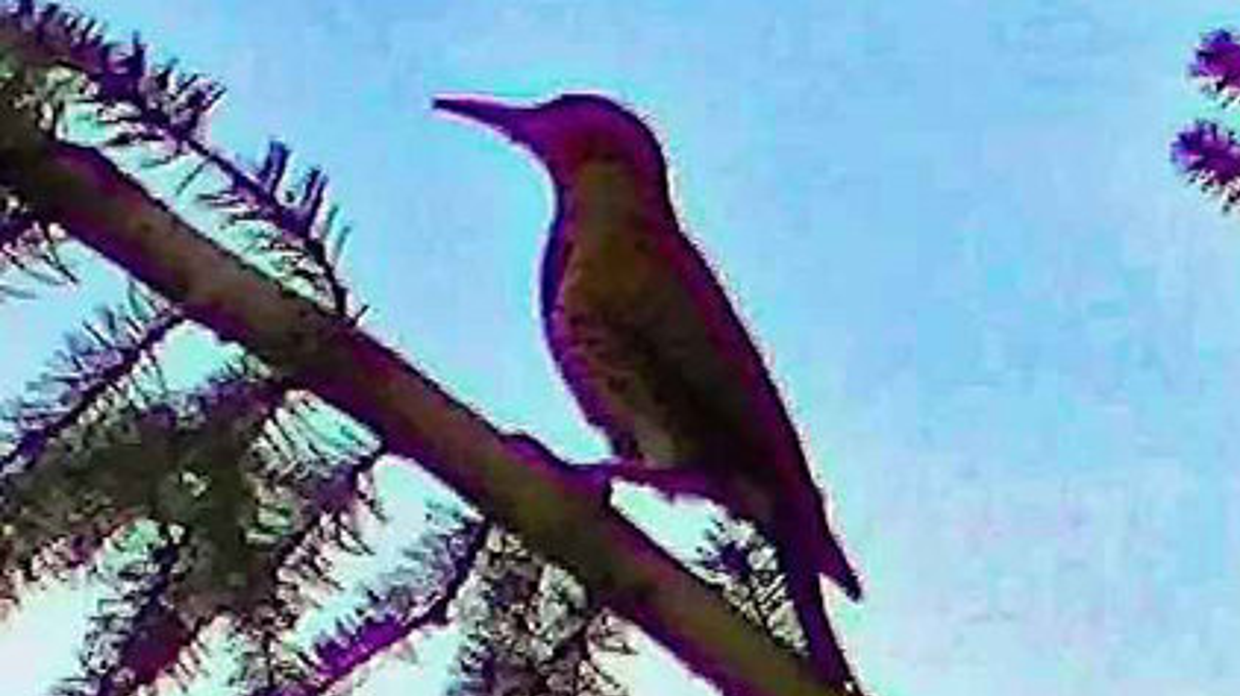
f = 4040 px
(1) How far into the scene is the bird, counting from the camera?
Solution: 1.53 metres
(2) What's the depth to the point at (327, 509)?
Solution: 1.33 metres
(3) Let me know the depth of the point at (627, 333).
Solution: 1.52 metres
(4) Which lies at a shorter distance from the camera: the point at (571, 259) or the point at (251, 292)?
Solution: the point at (251, 292)
